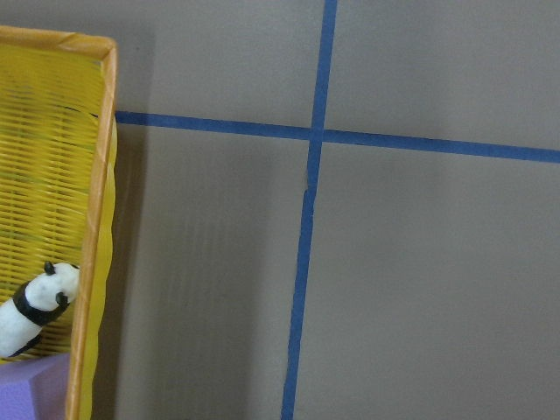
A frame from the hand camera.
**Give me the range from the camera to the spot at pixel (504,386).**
About 12.7 inches

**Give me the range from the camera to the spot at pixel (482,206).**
About 12.6 inches

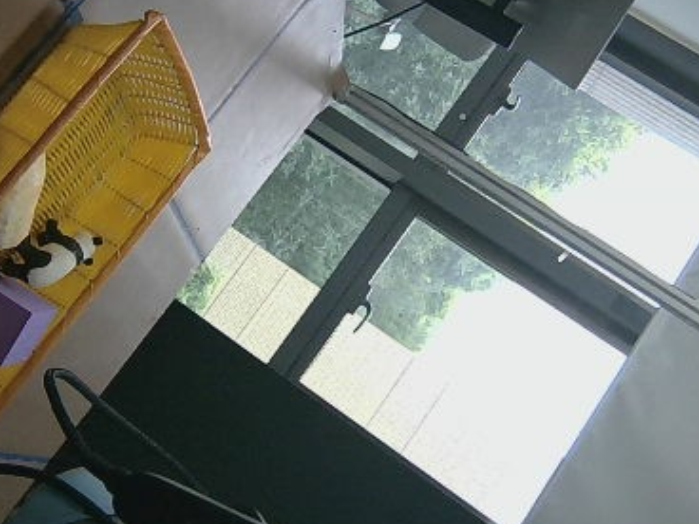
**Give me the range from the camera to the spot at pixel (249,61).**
About 43.4 inches

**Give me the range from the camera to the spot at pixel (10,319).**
About 31.0 inches

